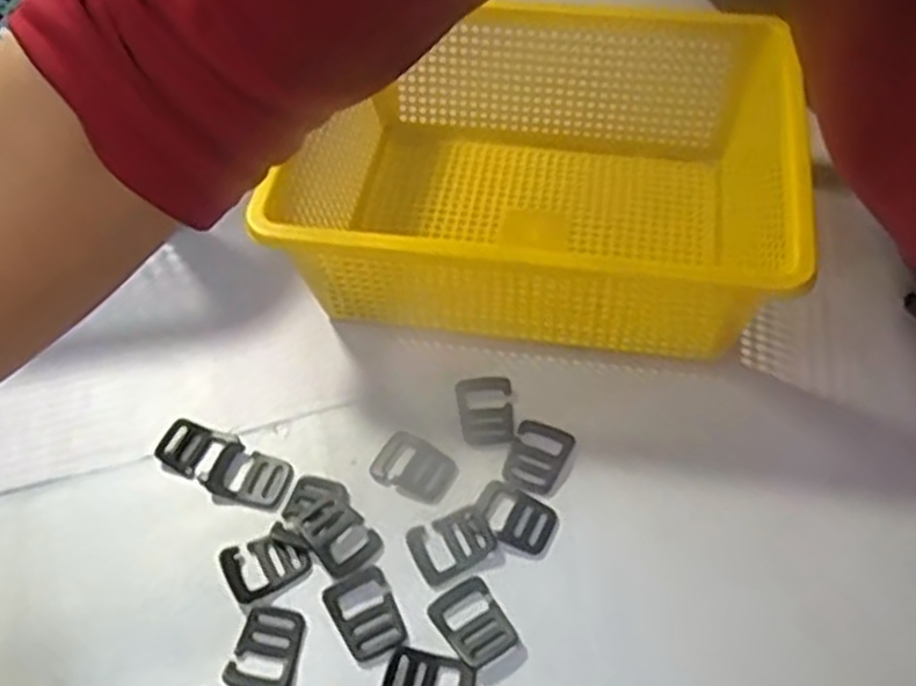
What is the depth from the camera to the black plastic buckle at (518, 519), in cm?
47.4
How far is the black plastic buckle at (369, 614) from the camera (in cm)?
44.7
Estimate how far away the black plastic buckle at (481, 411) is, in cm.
51.4
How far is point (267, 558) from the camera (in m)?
0.463
